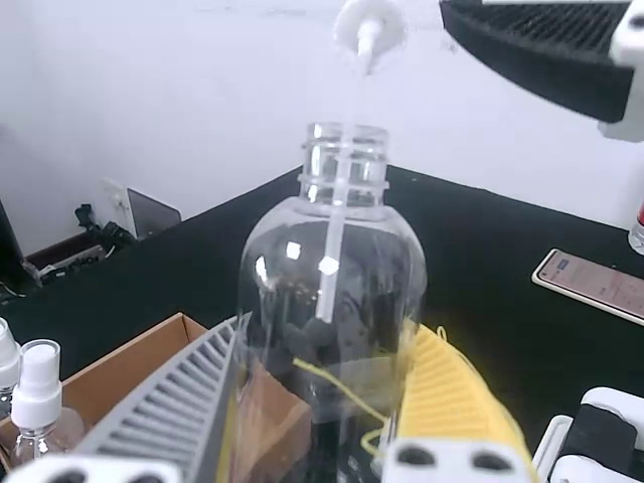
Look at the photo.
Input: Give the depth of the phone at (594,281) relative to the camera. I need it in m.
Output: It's about 0.51 m away.
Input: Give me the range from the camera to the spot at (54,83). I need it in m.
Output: Looks like 1.40 m.
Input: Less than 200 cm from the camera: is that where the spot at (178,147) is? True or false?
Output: true
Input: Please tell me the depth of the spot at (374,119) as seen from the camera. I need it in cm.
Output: I'd estimate 77 cm.
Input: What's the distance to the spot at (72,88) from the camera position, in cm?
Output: Roughly 136 cm.
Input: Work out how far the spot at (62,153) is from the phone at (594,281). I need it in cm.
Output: I get 162 cm.
